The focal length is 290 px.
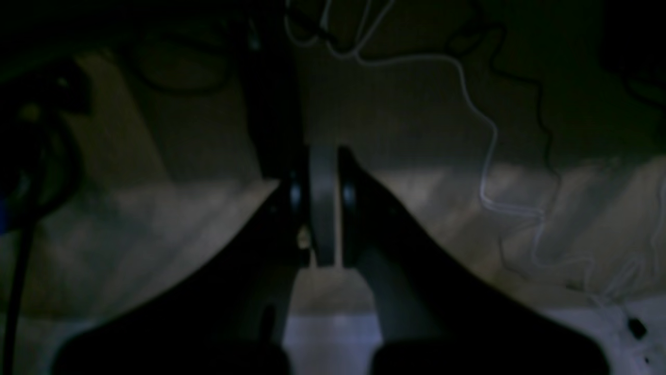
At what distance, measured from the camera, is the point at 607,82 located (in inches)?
24.08

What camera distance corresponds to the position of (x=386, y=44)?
0.569 meters

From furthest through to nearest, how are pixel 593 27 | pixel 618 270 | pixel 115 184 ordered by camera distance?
pixel 618 270, pixel 115 184, pixel 593 27

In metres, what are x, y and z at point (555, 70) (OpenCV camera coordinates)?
(0.471, -0.248, 0.599)

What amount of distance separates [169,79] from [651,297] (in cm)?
170.4

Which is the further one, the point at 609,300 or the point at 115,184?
the point at 609,300

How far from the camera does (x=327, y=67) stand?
0.589 m

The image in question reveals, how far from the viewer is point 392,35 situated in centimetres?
56.0

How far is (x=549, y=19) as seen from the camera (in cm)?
54.6

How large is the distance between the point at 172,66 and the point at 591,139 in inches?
38.29

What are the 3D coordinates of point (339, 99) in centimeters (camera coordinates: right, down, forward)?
(1.3, -19.3, 62.6)

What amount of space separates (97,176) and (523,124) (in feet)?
3.445

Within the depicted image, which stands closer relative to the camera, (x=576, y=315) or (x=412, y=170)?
(x=412, y=170)

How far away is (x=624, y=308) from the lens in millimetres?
1047

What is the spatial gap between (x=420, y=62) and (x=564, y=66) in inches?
12.12

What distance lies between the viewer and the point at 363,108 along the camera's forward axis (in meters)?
0.637

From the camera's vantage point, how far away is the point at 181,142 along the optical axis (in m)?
0.673

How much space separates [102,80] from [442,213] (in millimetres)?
870

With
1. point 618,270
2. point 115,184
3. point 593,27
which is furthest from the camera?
point 618,270

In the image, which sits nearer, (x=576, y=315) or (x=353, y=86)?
(x=353, y=86)

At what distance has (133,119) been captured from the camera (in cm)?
64.0

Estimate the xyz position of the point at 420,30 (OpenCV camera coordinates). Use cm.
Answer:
(17.0, -30.7, 55.7)

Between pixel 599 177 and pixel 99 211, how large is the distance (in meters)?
1.347
